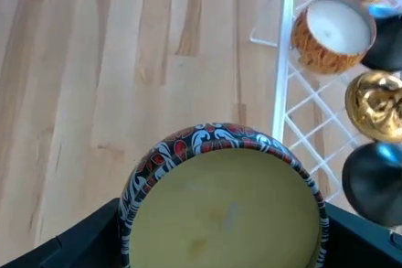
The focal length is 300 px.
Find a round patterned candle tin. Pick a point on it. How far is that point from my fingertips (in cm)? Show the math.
Where the fingertips would meet: at (220, 215), depth ≈ 10.9 cm
Round patterned candle tin: at (223, 224), depth ≈ 9.1 cm
Ahead = object depth - fingertip depth = 9.1 - 10.9 = -1.8 cm
Right of the fingertips ≈ -0.1 cm
Down from the fingertips ≈ 0.0 cm
Total distance = √(ahead² + right² + down²) = √((-1.8)² + (-0.1)² + 0.0²) = 1.8 cm
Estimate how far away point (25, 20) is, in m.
0.40
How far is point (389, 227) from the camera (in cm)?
22.3
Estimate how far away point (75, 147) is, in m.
0.37
